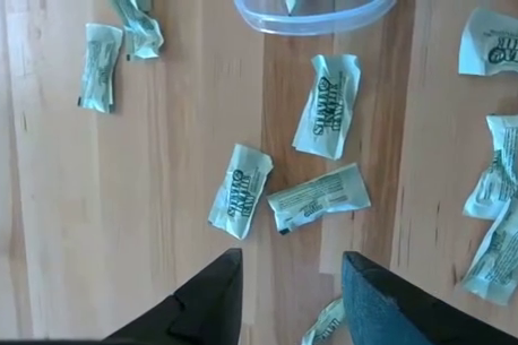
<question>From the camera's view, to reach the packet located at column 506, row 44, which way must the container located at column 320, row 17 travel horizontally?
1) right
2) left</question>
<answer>1</answer>
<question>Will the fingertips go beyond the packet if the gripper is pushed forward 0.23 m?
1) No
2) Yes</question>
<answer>2</answer>
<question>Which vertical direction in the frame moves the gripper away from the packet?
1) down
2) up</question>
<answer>1</answer>
